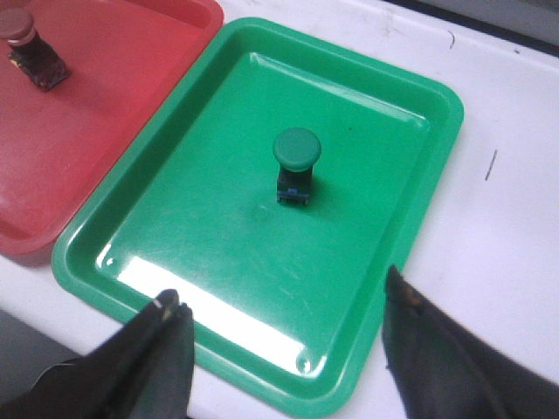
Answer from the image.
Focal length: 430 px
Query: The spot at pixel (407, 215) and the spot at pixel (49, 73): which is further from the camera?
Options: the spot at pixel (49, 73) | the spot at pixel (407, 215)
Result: the spot at pixel (49, 73)
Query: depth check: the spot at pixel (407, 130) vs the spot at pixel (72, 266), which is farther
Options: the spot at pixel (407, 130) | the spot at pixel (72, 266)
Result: the spot at pixel (407, 130)
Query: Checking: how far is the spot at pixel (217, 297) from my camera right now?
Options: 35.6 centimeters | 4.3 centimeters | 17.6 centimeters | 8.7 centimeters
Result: 35.6 centimeters
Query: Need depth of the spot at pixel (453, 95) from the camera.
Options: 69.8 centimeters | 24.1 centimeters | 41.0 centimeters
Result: 41.0 centimeters
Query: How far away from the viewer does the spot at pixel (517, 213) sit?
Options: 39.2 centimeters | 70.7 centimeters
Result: 39.2 centimeters
